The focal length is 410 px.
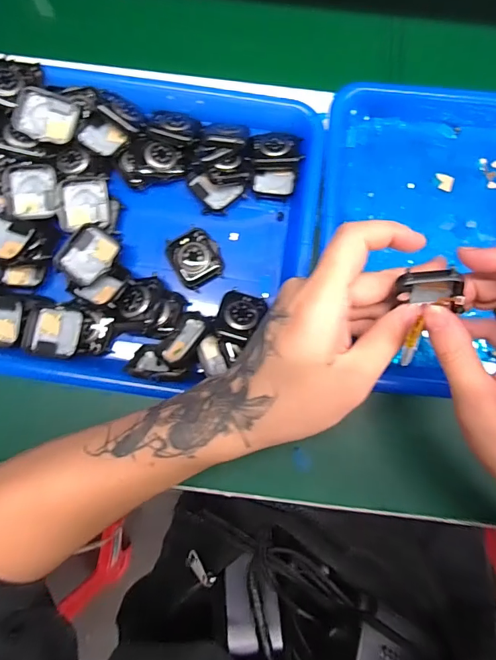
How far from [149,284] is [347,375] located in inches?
6.69

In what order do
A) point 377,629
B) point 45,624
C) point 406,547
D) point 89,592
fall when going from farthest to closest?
1. point 89,592
2. point 406,547
3. point 377,629
4. point 45,624

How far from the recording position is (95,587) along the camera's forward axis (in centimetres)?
89.4

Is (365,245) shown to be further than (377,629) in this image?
No

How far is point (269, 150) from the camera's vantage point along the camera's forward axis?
0.318 metres

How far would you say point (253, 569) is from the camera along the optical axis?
0.397 metres

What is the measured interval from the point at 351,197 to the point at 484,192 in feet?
0.382

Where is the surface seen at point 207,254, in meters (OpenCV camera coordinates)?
(-0.031, -0.065, 0.321)

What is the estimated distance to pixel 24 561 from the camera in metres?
0.281

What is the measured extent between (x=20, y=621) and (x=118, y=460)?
0.394 feet

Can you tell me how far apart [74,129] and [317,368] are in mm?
272

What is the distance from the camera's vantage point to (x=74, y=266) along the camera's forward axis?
0.320 meters

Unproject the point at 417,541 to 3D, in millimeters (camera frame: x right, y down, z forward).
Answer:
(167, 195, 443)

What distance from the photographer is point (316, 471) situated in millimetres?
328

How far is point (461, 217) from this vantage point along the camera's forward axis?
32.5 cm

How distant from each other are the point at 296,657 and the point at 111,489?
27.3 centimetres

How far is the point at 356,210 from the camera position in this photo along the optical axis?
12.89 inches

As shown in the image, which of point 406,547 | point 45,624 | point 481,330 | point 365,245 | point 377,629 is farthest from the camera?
point 406,547

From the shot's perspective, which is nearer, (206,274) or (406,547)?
(206,274)

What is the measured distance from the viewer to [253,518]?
16.40 inches

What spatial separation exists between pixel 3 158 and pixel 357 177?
28.6 centimetres

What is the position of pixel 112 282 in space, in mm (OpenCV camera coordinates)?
(-104, -42, 321)

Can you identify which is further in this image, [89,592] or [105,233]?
[89,592]
